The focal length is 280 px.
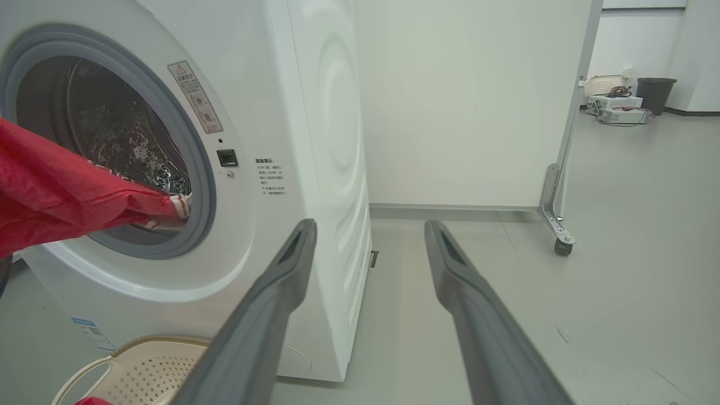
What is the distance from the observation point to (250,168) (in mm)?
320

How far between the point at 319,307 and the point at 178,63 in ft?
1.175

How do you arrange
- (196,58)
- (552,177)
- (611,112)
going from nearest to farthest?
(196,58)
(552,177)
(611,112)

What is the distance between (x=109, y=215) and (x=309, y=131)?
0.269 meters

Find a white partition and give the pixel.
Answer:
(477, 100)

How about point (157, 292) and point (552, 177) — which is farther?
point (552, 177)

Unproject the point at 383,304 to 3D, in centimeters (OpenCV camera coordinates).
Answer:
(6.7, 21.4, 72.8)

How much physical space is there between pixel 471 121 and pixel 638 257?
64.3 centimetres

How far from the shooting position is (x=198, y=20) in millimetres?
262

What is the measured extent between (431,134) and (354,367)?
2.287 feet

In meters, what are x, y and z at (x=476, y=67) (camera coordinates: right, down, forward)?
(0.331, -0.437, 0.759)

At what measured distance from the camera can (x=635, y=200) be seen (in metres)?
1.064

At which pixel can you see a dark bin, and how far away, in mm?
(655, 92), 2590 mm

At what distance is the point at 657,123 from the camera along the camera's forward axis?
7.211 feet

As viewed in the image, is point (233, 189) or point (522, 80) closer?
point (233, 189)

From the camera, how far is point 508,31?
0.706 meters

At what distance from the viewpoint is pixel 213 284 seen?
1.461ft

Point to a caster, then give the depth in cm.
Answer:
[561,246], 80.6 cm

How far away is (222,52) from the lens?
271mm

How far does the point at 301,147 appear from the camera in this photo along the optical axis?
323mm
